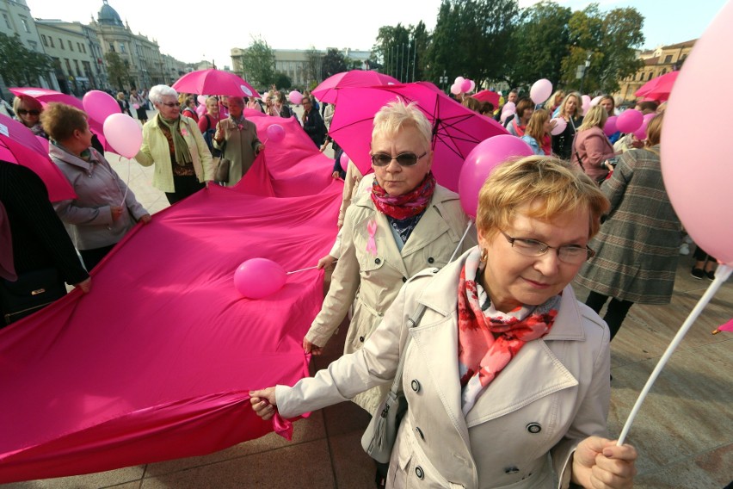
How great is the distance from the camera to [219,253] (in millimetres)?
3428

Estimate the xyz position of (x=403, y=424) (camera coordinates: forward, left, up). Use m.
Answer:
(1.46, -0.16, -0.75)

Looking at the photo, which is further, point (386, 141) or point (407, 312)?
point (386, 141)

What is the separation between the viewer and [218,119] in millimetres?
7703

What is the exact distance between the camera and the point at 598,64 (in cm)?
3469

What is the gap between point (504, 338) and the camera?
3.59 ft

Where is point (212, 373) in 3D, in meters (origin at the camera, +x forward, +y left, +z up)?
(2.21, 0.98, -0.81)

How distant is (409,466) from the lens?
136 centimetres

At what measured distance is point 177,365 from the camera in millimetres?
2244

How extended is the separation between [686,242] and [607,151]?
265 centimetres

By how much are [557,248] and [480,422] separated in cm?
57

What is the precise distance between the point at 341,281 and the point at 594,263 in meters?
2.19

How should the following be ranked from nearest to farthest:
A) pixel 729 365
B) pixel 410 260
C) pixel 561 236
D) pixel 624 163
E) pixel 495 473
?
pixel 561 236 < pixel 495 473 < pixel 410 260 < pixel 624 163 < pixel 729 365

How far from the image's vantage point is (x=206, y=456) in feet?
7.60

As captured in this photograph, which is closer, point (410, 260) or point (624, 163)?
point (410, 260)

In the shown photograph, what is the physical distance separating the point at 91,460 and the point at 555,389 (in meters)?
2.18

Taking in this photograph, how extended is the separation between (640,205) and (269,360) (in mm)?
2858

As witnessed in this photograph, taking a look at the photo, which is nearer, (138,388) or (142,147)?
(138,388)

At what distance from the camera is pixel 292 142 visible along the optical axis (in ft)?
27.6

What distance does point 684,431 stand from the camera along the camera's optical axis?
8.39 ft

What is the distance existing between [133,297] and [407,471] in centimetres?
246

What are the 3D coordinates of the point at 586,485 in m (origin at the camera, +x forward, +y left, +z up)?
(0.96, -0.60, -0.66)

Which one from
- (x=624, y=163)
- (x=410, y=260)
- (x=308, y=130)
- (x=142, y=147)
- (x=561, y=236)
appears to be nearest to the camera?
(x=561, y=236)
